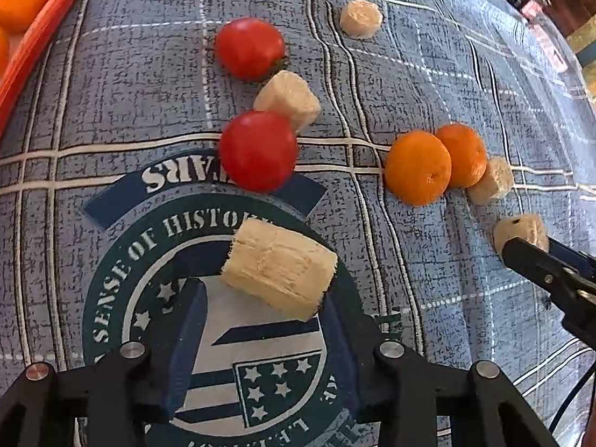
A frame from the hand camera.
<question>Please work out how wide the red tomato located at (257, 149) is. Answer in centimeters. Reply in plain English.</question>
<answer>3.1cm, roughly.</answer>
